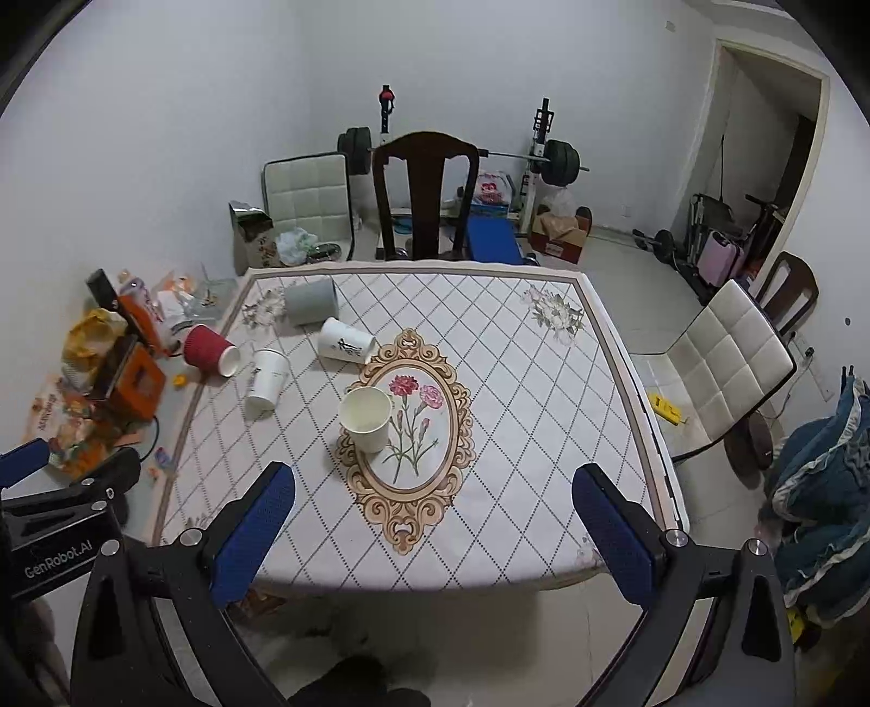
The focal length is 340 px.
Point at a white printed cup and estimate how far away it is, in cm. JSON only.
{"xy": [342, 342], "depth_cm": 55.5}
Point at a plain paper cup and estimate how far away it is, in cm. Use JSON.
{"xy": [270, 364], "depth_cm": 51.4}
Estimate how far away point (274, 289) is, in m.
0.73
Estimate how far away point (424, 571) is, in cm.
38.4
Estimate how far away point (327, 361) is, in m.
0.60
